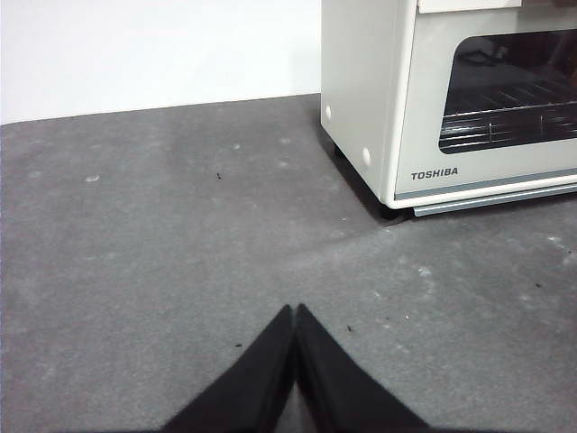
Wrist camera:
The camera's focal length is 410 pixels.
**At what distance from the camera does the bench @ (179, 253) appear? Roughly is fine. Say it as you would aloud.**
three hundred forty-seven millimetres

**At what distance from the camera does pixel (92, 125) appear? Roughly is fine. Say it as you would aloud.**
six hundred fourteen millimetres

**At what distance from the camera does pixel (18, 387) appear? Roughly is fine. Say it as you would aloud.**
two hundred forty-two millimetres

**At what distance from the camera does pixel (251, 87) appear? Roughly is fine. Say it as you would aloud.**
six hundred ninety millimetres

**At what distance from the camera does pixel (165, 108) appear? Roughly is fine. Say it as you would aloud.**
six hundred seventy-seven millimetres

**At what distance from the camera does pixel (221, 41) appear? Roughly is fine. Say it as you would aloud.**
six hundred forty millimetres

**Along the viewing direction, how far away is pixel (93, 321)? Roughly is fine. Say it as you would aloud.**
two hundred eighty-four millimetres

